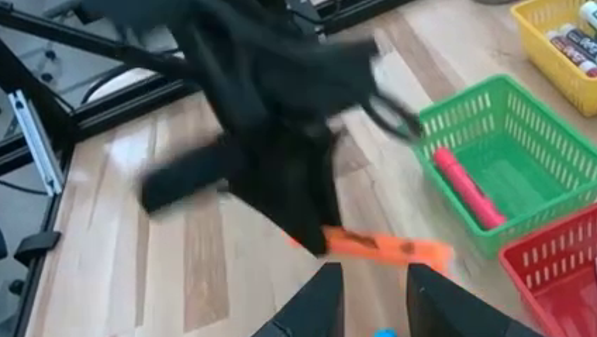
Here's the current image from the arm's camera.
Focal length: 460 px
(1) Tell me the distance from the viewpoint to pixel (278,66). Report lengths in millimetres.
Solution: 263 millimetres
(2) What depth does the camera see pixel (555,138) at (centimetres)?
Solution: 36.1 centimetres
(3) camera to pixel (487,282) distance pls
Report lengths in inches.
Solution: 13.4 inches
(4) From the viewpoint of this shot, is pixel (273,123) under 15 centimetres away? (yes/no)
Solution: no
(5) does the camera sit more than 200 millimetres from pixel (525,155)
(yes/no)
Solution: yes
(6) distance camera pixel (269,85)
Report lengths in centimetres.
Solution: 26.8 centimetres
